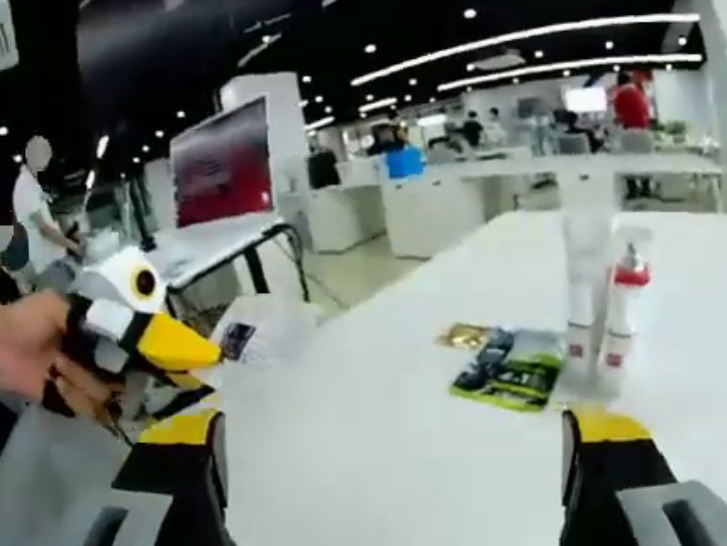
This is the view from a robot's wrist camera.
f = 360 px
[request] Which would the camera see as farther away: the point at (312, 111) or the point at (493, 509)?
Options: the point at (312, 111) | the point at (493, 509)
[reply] the point at (312, 111)
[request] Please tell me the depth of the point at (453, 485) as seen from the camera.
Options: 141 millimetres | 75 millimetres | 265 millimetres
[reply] 265 millimetres
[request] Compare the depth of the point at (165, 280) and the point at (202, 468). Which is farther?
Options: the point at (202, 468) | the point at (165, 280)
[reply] the point at (165, 280)
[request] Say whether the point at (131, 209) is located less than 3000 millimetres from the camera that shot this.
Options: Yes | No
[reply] Yes
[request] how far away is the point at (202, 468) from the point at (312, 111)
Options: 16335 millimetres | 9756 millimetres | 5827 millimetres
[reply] 5827 millimetres
